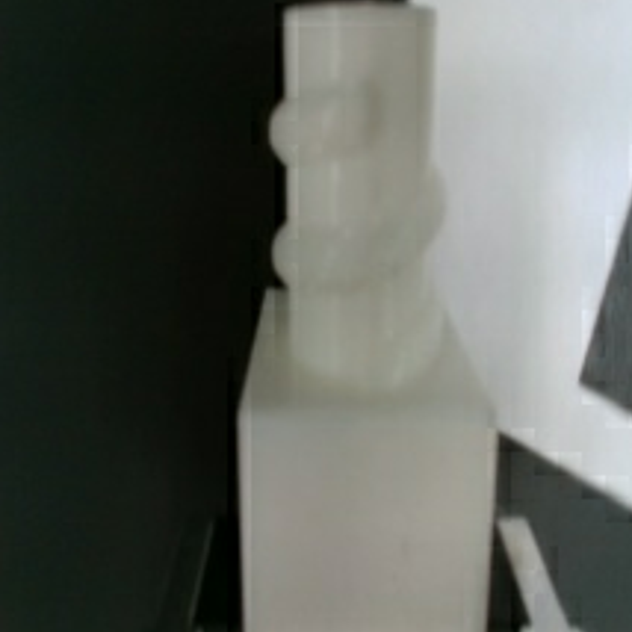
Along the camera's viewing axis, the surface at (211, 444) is 9 cm out.
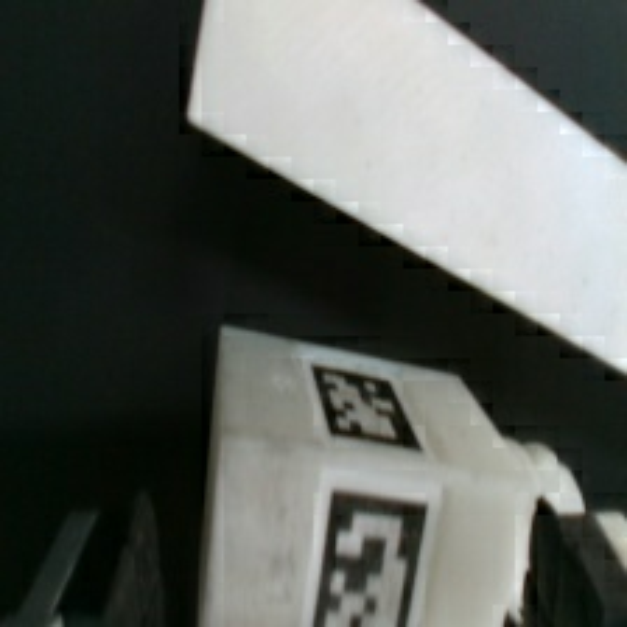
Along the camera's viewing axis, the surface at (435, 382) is 11 cm out.
